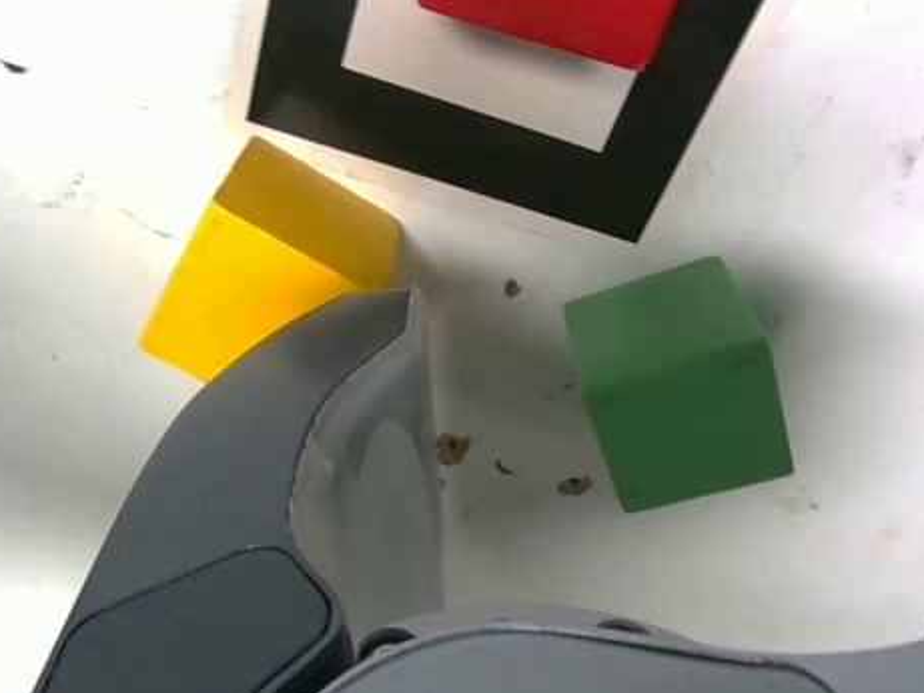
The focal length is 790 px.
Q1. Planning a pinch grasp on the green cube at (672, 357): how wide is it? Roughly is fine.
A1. 39mm

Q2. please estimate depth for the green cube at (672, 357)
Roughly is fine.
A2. 166mm

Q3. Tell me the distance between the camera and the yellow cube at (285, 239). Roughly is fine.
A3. 154mm

